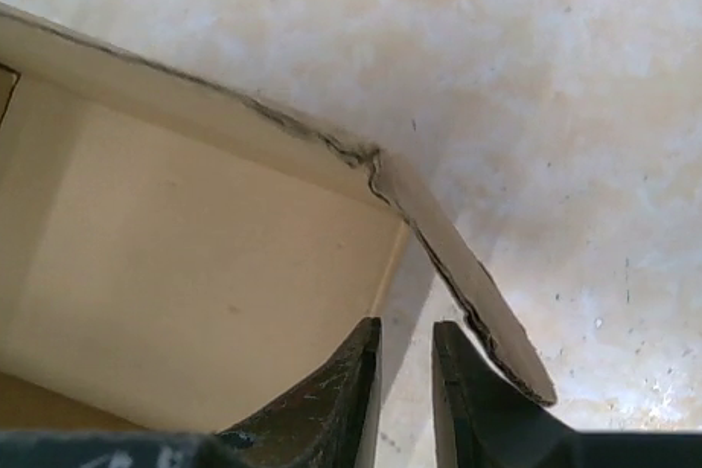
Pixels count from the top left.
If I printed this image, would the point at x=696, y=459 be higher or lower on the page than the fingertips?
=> lower
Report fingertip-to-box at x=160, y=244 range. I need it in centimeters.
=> approx 28 centimetres
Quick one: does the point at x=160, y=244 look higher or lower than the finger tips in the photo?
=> higher
